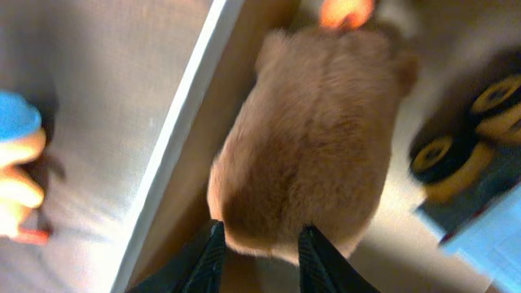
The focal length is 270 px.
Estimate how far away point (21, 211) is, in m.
0.190
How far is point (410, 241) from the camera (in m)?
0.164
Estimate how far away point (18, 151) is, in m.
0.178
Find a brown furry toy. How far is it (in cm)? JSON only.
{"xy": [313, 139], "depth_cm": 10.5}
